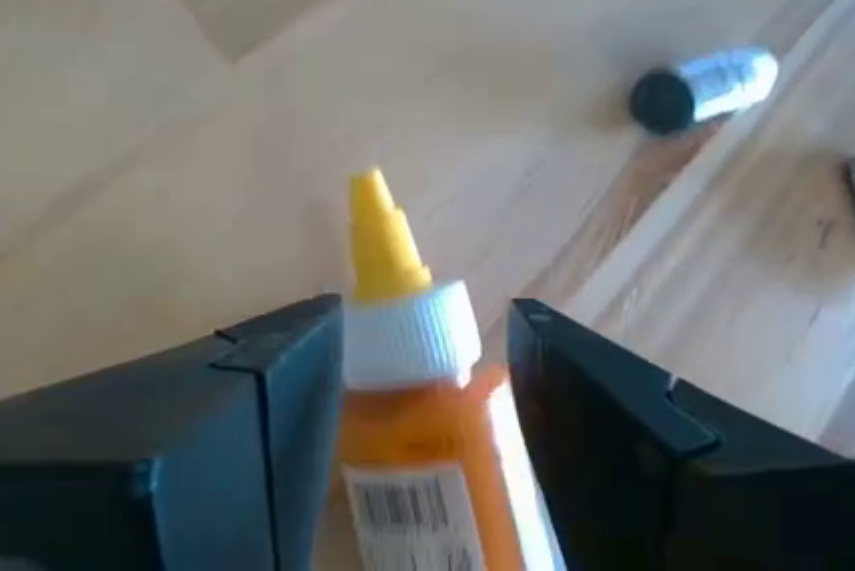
A robot must accept the correct claim about distance to the camera. Which does it accept: the bottle at [687, 93] is nearer or the white cap at [411, 337] is nearer?
the white cap is nearer
If the camera moved only as far as the bottle at [687, 93] is away, would it still fall short of the white cap at [411, 337]?
no
After the wrist spins the camera half a turn around its viewing axis, where would the white cap at [411, 337] be relative to the bottle at [687, 93]: right or left?
right
To push the white cap at [411, 337] closer to the bottle at [687, 93], which way in the camera image should the gripper shove it, left or right?
right
